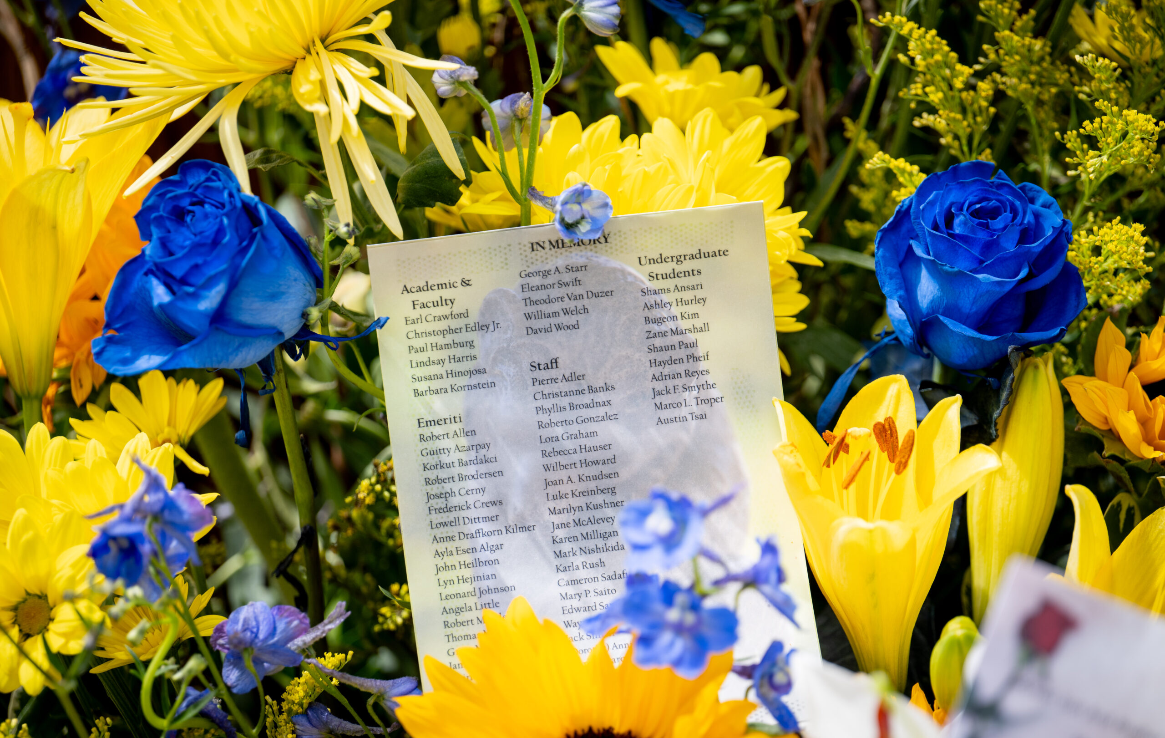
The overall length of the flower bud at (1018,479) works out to 89mm.
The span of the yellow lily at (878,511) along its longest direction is 91mm.
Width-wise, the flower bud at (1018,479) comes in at 24mm.
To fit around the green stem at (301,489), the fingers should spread 6mm.
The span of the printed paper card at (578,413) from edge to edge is 154mm.
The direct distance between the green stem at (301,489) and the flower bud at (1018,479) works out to 234mm.
